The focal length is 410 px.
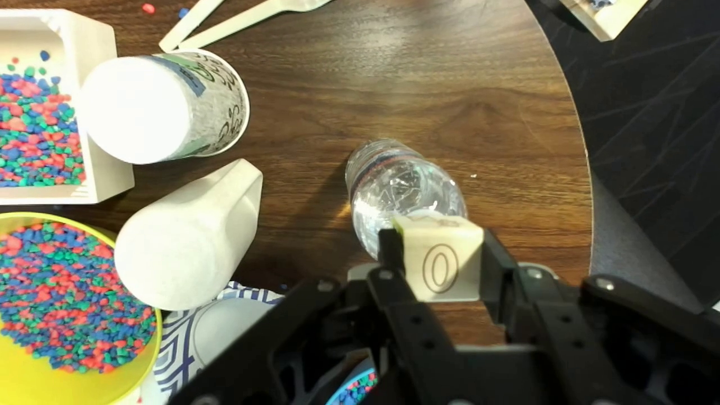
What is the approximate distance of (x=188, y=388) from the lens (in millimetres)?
84

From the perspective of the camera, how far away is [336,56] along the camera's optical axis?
351mm

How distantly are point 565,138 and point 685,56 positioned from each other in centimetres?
143.2

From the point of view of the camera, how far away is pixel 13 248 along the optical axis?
0.337m

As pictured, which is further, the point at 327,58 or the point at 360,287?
the point at 327,58

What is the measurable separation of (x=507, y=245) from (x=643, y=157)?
4.637 ft

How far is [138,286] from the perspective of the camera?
0.282 metres

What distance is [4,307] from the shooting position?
359mm

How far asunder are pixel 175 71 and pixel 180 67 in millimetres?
13

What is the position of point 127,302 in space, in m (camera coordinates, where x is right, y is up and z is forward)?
(-0.205, -0.085, 0.361)

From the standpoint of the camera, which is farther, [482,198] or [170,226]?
[482,198]

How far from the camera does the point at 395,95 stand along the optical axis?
0.363m

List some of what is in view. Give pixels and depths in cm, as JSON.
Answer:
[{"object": "white block", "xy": [441, 273], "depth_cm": 15.8}, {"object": "brown tabletop", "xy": [484, 84], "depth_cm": 36.6}]

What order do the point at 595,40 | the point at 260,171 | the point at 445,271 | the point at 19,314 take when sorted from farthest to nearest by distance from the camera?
the point at 595,40 > the point at 19,314 > the point at 260,171 > the point at 445,271

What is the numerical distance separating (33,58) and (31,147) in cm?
7.1

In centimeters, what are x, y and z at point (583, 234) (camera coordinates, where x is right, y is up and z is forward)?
(21.7, -3.0, 40.8)

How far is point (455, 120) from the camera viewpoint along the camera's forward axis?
37.2cm

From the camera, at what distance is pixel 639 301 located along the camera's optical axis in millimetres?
111
